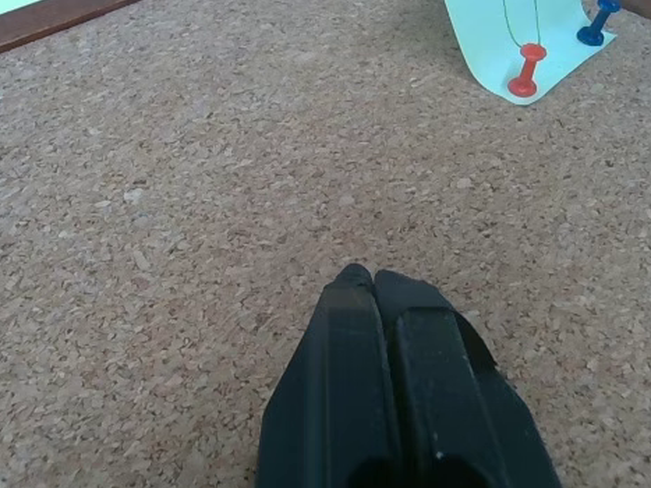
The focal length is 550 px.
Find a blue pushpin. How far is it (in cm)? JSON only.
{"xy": [591, 36], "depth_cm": 16.1}
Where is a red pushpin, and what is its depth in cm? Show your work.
Pixel: (523, 87)
Opposite edges: (519, 95), (537, 43)
Apparent size = sqrt((537 - 519)^2 + (95 - 43)^2) = 55 px
True size: about 1.4 cm
Depth = focal length * true size / apparent size = 550 * 1.4 / 55 = 14.0 cm
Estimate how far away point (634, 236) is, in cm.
11.6
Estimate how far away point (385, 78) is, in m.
0.15
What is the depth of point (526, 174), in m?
0.13
